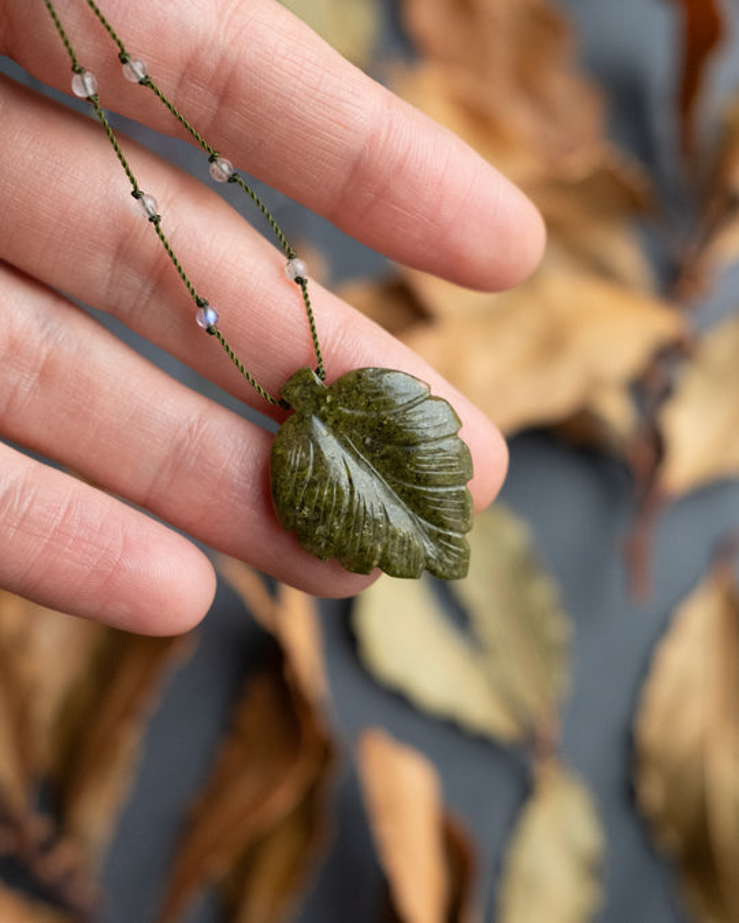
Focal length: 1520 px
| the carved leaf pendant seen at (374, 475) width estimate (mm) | 26 |
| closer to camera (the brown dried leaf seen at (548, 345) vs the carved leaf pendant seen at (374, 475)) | carved leaf pendant |
